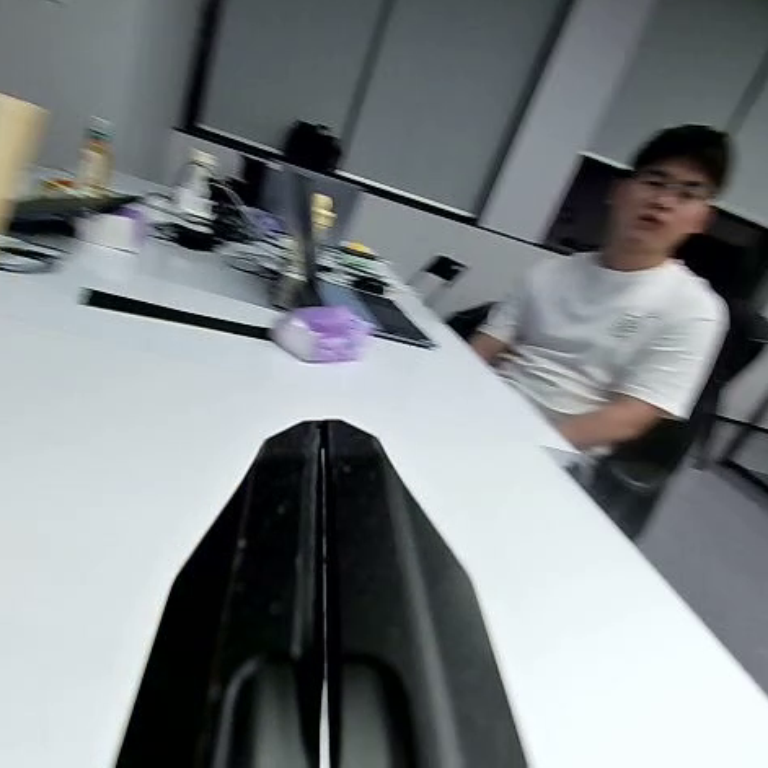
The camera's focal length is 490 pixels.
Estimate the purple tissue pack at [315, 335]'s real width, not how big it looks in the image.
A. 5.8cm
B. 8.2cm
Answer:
B
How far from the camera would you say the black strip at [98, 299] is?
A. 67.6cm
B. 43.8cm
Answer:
A
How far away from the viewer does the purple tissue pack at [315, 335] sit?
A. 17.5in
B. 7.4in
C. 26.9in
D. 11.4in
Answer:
C
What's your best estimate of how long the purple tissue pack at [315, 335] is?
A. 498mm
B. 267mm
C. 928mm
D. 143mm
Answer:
D
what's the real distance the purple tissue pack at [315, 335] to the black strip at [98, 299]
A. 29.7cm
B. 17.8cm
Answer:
A
